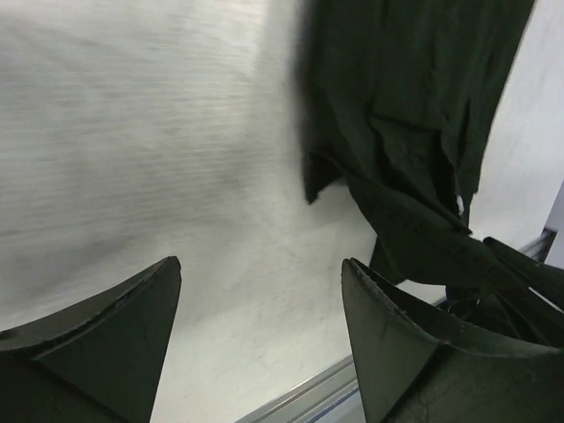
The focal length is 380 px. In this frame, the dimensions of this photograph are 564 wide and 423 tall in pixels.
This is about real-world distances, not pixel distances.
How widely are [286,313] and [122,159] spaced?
0.512 feet

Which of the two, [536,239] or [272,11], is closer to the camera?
[272,11]

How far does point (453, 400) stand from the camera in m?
0.057

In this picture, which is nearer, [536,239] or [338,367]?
[338,367]

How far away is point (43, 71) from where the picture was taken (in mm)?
122

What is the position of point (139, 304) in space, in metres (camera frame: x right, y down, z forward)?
(-0.040, 0.026, 0.103)

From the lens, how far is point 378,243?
0.301 metres

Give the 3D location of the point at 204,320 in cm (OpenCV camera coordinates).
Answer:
(-4.4, 6.2, 21.0)

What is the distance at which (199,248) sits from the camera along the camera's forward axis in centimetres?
19.0

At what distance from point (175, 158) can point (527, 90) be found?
0.389 metres

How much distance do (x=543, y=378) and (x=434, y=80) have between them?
0.234 m

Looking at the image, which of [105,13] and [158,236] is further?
[158,236]

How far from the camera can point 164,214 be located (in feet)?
0.558

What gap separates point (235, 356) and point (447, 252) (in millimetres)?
144

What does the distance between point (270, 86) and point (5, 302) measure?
144 mm

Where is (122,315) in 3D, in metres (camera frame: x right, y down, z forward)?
(-0.040, 0.026, 0.092)

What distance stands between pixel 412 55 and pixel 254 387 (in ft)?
0.795

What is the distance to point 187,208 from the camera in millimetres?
177

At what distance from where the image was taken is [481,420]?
0.055m

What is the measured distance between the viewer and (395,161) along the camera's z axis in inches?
8.94

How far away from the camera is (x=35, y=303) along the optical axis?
14.6 cm

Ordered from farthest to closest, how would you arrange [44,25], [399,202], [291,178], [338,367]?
[338,367] > [291,178] > [399,202] > [44,25]

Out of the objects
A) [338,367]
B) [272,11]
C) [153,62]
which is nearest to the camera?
[153,62]
